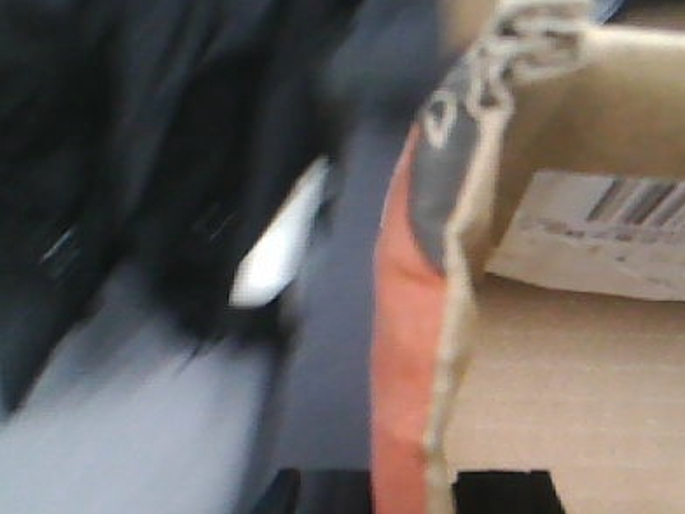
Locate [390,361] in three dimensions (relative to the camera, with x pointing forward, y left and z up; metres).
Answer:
(0.097, -0.005, -0.012)

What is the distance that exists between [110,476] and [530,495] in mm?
854

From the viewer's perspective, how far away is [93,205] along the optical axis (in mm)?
848

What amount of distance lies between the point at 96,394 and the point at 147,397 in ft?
0.169

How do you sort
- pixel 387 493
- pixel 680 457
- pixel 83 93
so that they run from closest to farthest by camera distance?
pixel 387 493, pixel 680 457, pixel 83 93

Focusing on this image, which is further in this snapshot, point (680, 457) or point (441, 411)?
point (680, 457)

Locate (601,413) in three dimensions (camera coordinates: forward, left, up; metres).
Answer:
(0.270, -0.083, -0.050)

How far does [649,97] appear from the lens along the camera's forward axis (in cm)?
10.7

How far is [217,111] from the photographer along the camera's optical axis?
0.823m

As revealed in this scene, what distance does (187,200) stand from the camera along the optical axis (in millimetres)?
840

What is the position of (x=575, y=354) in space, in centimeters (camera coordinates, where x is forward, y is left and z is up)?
(27.4, -7.5, -3.1)

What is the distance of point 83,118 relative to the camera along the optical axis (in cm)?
83.4

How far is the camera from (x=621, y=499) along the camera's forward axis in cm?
26.7

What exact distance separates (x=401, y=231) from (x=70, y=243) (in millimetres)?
797

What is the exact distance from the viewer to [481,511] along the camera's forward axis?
93 mm

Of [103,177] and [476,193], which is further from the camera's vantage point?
[103,177]

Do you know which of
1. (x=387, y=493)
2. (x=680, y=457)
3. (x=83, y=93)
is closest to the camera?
(x=387, y=493)

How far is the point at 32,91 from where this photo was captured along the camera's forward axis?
2.699 feet

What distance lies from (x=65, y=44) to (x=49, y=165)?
11.2 cm

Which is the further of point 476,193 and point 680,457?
point 680,457

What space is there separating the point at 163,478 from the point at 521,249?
75.7 centimetres

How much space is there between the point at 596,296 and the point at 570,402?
35 mm

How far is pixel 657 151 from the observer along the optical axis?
12.0 cm
